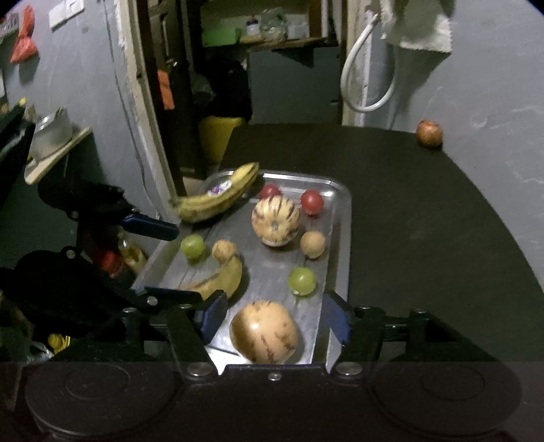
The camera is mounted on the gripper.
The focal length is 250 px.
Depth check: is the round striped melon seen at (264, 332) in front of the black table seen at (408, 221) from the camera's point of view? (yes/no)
Yes.
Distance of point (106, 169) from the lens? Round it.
86 centimetres.
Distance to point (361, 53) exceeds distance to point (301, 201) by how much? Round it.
29 centimetres.
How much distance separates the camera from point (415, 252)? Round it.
27 centimetres.
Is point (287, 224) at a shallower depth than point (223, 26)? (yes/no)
Yes.
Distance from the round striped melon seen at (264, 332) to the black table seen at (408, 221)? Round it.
25 centimetres.
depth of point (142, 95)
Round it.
70 centimetres.
